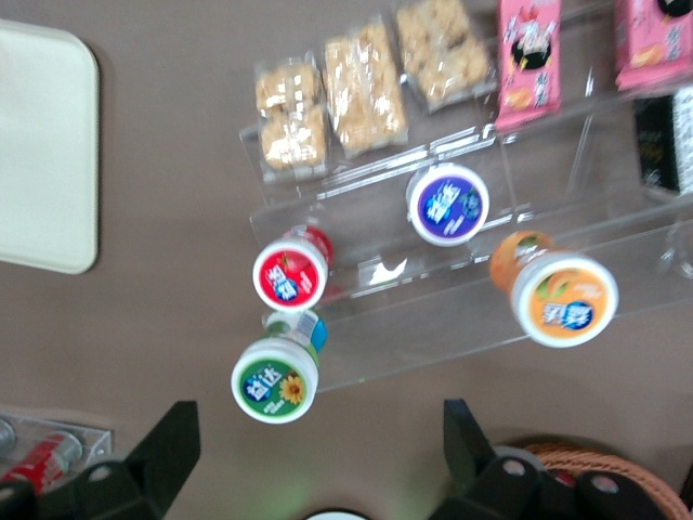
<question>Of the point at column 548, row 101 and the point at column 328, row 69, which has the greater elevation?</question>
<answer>the point at column 548, row 101</answer>
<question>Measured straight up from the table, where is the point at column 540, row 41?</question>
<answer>~0.067 meters</answer>
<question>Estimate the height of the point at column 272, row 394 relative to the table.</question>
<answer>~0.232 meters</answer>
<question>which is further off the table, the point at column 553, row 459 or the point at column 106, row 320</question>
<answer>the point at column 553, row 459</answer>
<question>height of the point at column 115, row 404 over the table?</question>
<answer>~0.000 meters</answer>
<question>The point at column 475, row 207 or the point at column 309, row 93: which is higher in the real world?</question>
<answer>the point at column 475, row 207</answer>
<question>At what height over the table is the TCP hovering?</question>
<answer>~0.329 meters</answer>
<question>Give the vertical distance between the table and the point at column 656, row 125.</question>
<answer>~0.125 meters</answer>
